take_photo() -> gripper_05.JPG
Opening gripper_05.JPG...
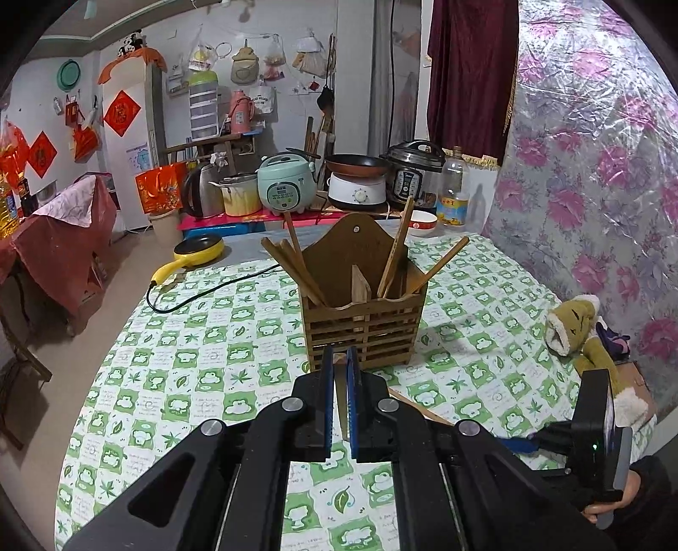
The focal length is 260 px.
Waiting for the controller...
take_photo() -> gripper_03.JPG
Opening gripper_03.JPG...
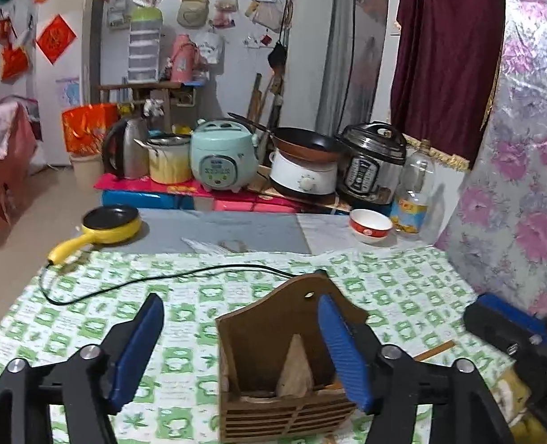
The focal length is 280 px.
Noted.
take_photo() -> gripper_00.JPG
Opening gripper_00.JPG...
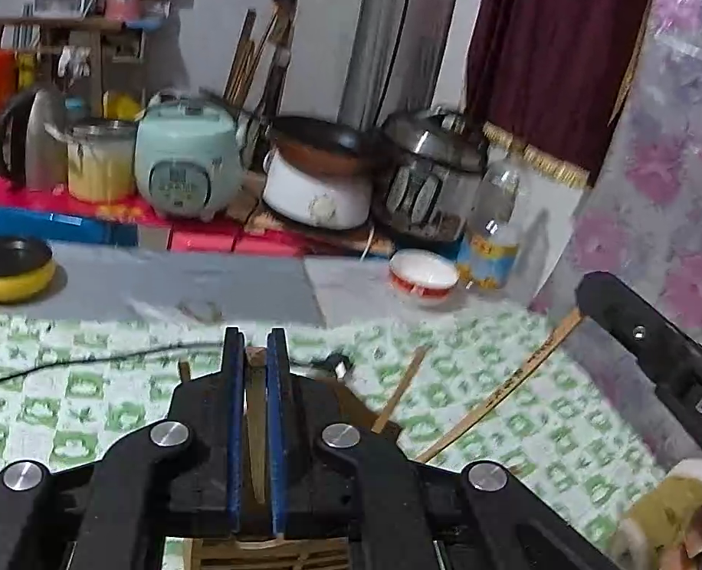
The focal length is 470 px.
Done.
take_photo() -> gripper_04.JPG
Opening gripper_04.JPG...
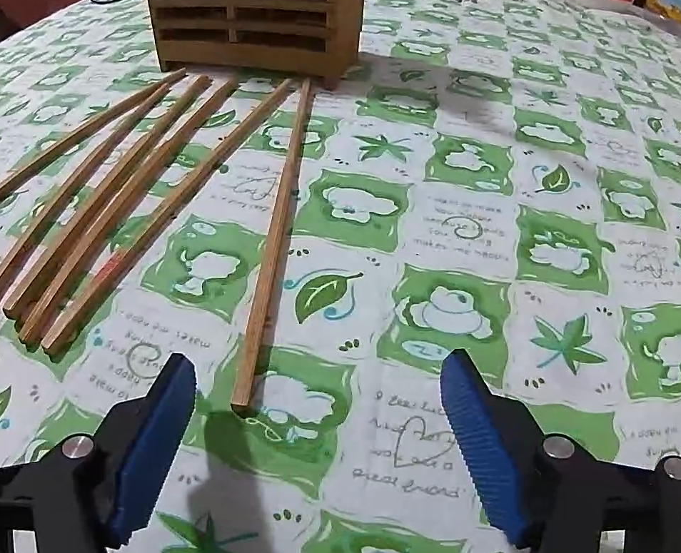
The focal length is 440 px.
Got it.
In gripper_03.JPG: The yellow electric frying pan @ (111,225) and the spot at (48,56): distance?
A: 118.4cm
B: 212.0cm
B
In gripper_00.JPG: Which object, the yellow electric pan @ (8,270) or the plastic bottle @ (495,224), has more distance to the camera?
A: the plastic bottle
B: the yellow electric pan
A
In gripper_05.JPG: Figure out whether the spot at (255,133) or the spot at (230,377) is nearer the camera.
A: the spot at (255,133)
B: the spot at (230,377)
B
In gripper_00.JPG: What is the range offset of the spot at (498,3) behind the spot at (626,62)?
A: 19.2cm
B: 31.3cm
B
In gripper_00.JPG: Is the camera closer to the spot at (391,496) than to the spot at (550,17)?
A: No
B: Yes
B
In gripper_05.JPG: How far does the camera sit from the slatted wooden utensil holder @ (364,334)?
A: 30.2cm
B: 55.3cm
A
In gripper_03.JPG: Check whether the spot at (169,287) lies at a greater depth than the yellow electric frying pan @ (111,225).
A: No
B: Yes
A
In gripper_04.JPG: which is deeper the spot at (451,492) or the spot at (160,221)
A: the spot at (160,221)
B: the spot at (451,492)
A
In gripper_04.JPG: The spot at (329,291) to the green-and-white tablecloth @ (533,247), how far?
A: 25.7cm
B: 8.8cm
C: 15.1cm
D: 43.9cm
B
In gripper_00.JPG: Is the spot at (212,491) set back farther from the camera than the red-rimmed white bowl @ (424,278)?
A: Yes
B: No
B
